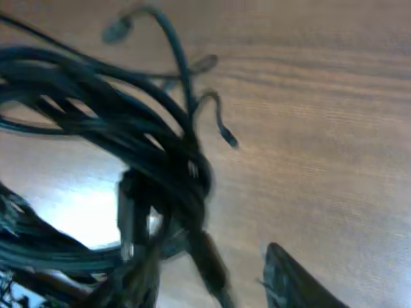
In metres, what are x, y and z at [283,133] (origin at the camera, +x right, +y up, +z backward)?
(0.078, 0.020, -0.272)

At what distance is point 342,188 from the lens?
253 mm

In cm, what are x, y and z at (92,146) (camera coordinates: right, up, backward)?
(-15.2, 1.0, -37.9)

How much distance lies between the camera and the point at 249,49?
11.04 inches

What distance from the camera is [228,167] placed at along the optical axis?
0.299 metres

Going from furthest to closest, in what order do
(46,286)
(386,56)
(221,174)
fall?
(46,286) > (221,174) > (386,56)

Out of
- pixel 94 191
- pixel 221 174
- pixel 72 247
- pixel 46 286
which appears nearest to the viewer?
pixel 72 247

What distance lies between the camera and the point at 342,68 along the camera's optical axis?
0.246 metres

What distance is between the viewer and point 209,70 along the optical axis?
0.984 ft

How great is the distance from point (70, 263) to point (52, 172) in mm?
333

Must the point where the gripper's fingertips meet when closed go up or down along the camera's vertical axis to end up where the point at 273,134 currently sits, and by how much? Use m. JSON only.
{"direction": "up", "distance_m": 0.054}

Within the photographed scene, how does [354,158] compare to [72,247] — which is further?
[354,158]

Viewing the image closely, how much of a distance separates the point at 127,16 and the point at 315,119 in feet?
0.831

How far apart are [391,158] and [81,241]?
397mm

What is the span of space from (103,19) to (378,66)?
0.319 meters

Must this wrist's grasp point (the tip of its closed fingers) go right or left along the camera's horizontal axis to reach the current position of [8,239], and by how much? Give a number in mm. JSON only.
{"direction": "left", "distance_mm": 81}

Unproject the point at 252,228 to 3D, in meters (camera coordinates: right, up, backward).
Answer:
(0.050, -0.079, -0.293)

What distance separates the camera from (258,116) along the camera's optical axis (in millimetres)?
281

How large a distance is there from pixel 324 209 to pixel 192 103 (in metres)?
0.176

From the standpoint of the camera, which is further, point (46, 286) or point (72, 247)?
point (46, 286)

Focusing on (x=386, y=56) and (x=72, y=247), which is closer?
(x=72, y=247)

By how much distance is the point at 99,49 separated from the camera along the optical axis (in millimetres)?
362

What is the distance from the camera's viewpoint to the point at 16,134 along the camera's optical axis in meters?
0.445

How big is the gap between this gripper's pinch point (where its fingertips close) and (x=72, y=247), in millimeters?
73

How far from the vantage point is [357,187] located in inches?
9.77

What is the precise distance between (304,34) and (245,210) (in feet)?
0.600

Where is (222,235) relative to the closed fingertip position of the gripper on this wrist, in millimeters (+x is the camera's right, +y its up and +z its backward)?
(16, -56, -213)
